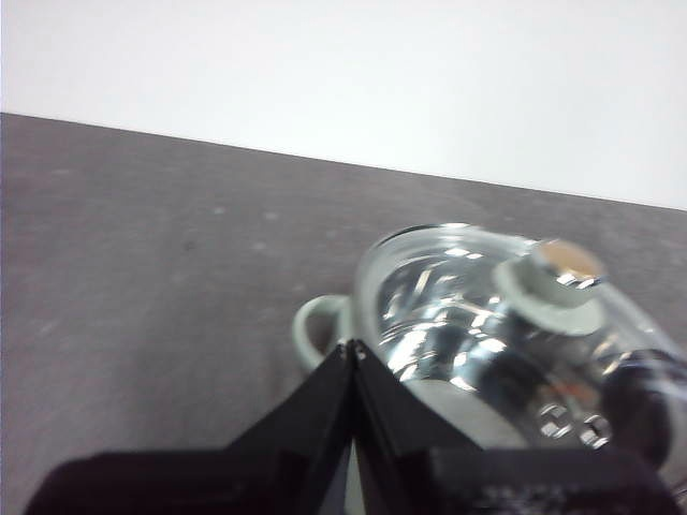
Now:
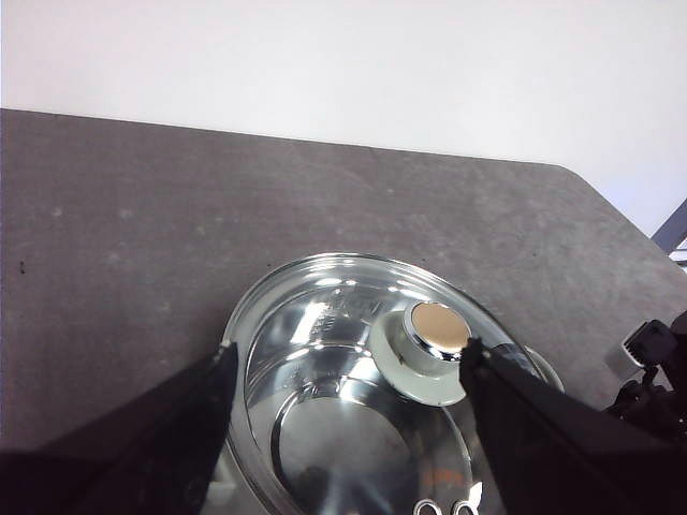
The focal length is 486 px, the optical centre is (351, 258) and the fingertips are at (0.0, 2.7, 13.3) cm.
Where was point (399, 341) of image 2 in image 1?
[527, 277]
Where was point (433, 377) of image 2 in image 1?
[562, 307]
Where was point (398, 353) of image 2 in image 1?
[526, 286]
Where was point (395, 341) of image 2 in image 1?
[522, 278]
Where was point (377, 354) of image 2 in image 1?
[504, 289]
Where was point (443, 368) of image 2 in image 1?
[574, 299]
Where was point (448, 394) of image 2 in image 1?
[578, 324]
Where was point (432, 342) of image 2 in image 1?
[562, 270]
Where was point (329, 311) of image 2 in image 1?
[449, 286]
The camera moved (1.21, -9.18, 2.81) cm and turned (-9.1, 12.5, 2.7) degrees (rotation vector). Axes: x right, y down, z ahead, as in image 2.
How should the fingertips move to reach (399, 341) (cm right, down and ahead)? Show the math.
Same point in image 1: (527, 277)
Lens distortion: small
Without the rotation = (527, 277) rotated by (9.1, -12.5, -2.7) degrees = (414, 195)
Disparity in y = 195 - 341 = -146 px
Pixels from centre = 195 - 258 = -63 px
Depth = (focal length * move down - pixels from centre * move ahead) / disparity = (486 * (-9.18) - (-63) * 2.81) / (-146) = (-4461.48 - (-177.03)) / (-146) = -4284.45 / (-146) = 29.3 cm
Right of the camera = (x - centre x) * depth / focal length = (399 - 351) * 29.3 / 486 = 2.9 cm
Down from the camera = (y - centre y) * depth / focal length = (341 - 258) * 29.3 / 486 = 5.0 cm
From the fingertips = (right, down, depth) - fingertips = (2.9, 5.0, 29.3) - (0.0, 2.7, 13.3) = (2.9, 2.3, 16.0) cm
Between the fingers? no
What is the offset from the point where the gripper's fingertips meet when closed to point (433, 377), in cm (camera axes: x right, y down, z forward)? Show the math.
Same point in image 1: (562, 307)
Lens distortion: small
Without the rotation = (562, 307) rotated by (9.1, -12.5, -2.7) degrees = (445, 222)
Disparity in y = 222 - 377 = -155 px
Pixels from centre = 222 - 258 = -36 px
Depth = (focal length * move down - pixels from centre * move ahead) / disparity = (486 * (-9.18) - (-36) * 2.81) / (-155) = (-4461.48 - (-101.16)) / (-155) = -4360.32 / (-155) = 28.1 cm
Right of the camera = (x - centre x) * depth / focal length = (433 - 351) * 28.1 / 486 = 4.7 cm
Down from the camera = (y - centre y) * depth / focal length = (377 - 258) * 28.1 / 486 = 6.9 cm
From the fingertips = (right, down, depth) - fingertips = (4.7, 6.9, 28.1) - (0.0, 2.7, 13.3) = (4.7, 4.2, 14.8) cm
Between the fingers? no
